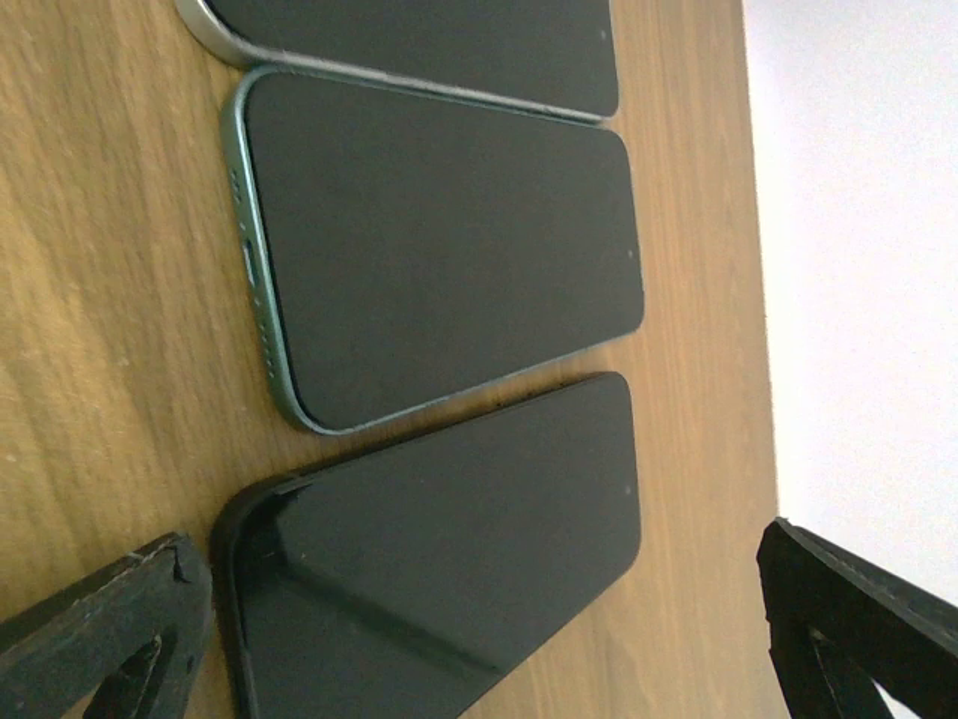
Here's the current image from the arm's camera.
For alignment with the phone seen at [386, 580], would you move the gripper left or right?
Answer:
To center on the phone seen at [386, 580], the arm must translate left.
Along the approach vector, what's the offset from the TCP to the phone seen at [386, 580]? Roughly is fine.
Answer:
Projected onto the approach axis, the distance from the fingertips to the phone seen at [386, 580] comes to 18 mm.
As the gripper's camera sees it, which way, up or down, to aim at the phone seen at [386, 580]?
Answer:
In my own camera frame, to point at the phone seen at [386, 580] I have to go down.
